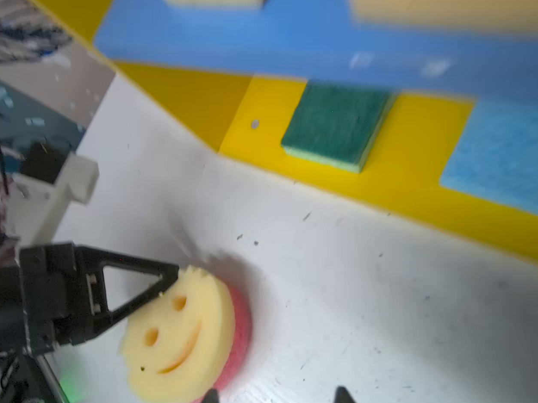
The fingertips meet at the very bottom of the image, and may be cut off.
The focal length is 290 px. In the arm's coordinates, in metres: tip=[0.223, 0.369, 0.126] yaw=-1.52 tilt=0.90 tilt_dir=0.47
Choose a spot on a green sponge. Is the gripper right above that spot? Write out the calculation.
Green sponge: at (337, 120)
Where the gripper would land: (356, 370)
Error right in the image ≈ 0.009 m (as if seen from straight overhead; perspective puts the point's pixel left of the landing spot)
Error up in the image ≈ 0.166 m
Image right, in the arm's axes = (cos(yaw), sin(yaw)) = (cos(-1.52), sin(-1.52)) = (0.051, -0.999)
Image up, in the arm's axes = (-sin(yaw), cos(yaw)) = (0.999, 0.051)
Move = error right × image right + error up × image up = 0.009 × (0.051, -0.999) + 0.166 × (0.999, 0.051) = (0.166, -0.001) m
Goal = tip + move = (0.223, 0.369) + (0.166, -0.001) = (0.389, 0.368) m
Distance to move = √(0.166² + (-0.001)²) = 0.166 m
Lined up (within 0.02 m)? 0.166 ≥ 0.02, so no
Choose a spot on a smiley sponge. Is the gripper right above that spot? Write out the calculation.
Smiley sponge: at (185, 343)
Where the gripper would land: (356, 370)
Error right in the image ≈ -0.113 m
Error up in the image ≈ 0.018 m
Image right, in the arm's axes = (cos(yaw), sin(yaw)) = (cos(-1.52), sin(-1.52)) = (0.051, -0.999)
Image up, in the arm's axes = (-sin(yaw), cos(yaw)) = (0.999, 0.051)
Move = error right × image right + error up × image up = -0.113 × (0.051, -0.999) + 0.018 × (0.999, 0.051) = (0.012, 0.114) m
Goal = tip + move = (0.223, 0.369) + (0.012, 0.114) = (0.235, 0.483) m
Distance to move = √(0.012² + 0.114²) = 0.115 m
Lined up (within 0.02 m)? 0.115 ≥ 0.02, so no
